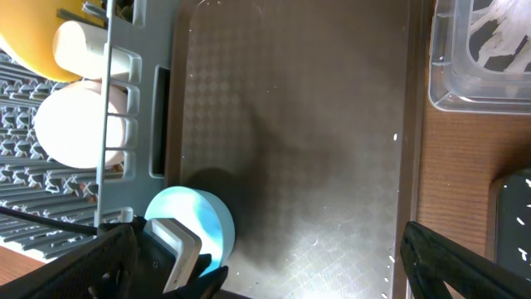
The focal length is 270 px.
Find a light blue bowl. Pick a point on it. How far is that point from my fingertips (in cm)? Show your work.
Where the fingertips would meet: at (262, 247), depth ≈ 9.5 cm
Light blue bowl: at (192, 206), depth ≈ 31.7 cm
Ahead = object depth − fingertip depth = 31.7 − 9.5 = 22.2 cm
Right of the fingertips ≈ -8.2 cm
Down from the fingertips ≈ 3.4 cm
Straight-line distance = √(ahead² + right² + down²) = √(22.2² + (-8.2)² + 3.4²) = 23.9 cm
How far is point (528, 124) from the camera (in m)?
0.224
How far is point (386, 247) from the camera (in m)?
0.266
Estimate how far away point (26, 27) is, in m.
0.300
